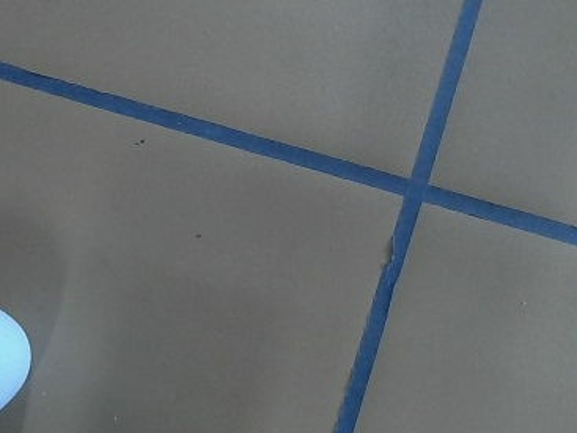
Question: how far away is pixel (186, 369) from the camera in this shot
Answer in cm.
Answer: 39.9

Question: How distant is pixel (337, 377) from pixel (445, 263) in cm?
Answer: 8.6

Question: Pixel (264, 422) from pixel (186, 21), distance in cm?
Answer: 23.4

Question: I'd like the distance from the camera to pixel (337, 377). Answer in cm.
Answer: 39.6

Question: For this image, determine the depth of pixel (264, 422). Answer in cm.
Answer: 39.4

